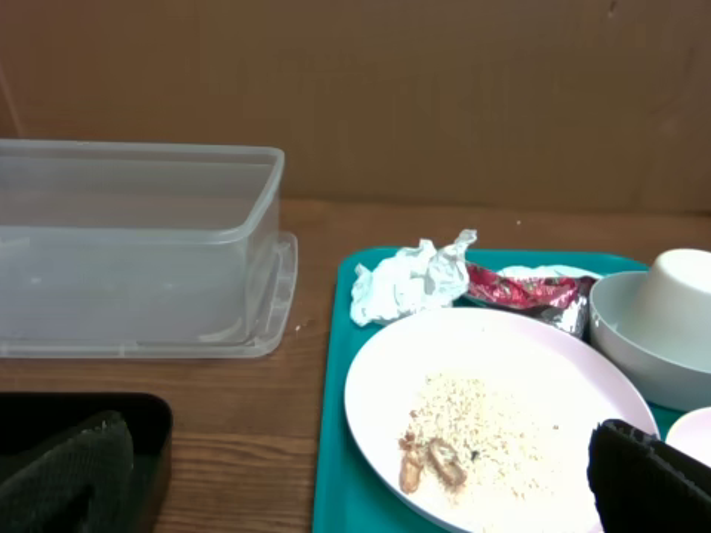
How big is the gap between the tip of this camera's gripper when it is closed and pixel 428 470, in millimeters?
192

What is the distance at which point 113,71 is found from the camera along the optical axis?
55.1cm

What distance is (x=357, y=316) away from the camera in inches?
15.24

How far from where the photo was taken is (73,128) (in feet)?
1.934

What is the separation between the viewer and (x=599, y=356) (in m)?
0.324

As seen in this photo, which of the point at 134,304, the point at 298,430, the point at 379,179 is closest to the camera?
the point at 298,430

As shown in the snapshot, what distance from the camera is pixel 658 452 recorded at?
2.98 inches

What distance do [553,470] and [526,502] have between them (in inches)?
1.12

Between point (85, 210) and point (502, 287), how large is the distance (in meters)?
0.408

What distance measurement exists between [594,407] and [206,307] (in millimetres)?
270

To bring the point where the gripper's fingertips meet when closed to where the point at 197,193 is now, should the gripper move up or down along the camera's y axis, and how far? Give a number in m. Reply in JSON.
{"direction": "up", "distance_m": 0.105}

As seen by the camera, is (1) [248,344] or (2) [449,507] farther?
(1) [248,344]

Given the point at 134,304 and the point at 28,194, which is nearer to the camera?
the point at 134,304

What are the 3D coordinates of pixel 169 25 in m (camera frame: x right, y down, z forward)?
(-0.201, -0.260, 0.522)

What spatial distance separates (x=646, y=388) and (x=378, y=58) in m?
0.411

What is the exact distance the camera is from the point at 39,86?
56.6cm

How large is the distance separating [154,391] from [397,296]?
0.629 ft

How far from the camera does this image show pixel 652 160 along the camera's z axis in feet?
1.876

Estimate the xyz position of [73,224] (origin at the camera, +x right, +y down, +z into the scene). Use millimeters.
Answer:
(-287, -43, 491)

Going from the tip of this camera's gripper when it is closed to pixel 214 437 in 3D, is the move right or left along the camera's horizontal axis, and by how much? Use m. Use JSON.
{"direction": "left", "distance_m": 0.088}

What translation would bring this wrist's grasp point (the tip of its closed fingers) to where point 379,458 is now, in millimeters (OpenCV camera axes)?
(13, 74, 176)

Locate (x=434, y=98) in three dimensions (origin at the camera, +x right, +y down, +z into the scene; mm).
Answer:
(90, -190, 544)

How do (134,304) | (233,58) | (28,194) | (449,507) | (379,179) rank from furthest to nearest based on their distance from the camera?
(379,179) → (233,58) → (28,194) → (134,304) → (449,507)

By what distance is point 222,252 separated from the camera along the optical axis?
0.310 m

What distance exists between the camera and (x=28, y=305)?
1.132ft

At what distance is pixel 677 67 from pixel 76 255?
61.1cm

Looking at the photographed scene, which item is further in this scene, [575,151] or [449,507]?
[575,151]
